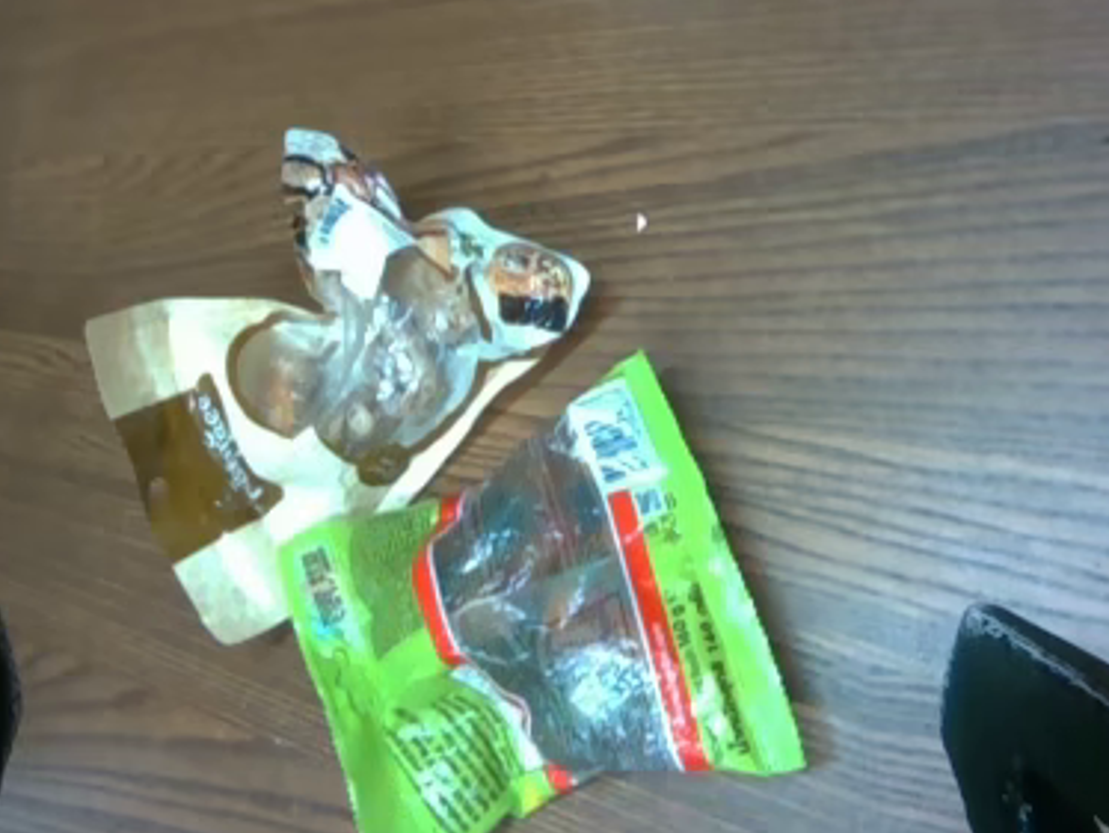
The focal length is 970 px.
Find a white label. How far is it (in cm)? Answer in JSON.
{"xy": [606, 416], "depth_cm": 35.0}
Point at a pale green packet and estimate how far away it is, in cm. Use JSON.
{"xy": [532, 638], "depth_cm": 32.5}
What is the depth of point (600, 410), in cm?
35.2
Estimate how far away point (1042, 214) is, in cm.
33.1
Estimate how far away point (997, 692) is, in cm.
8.5
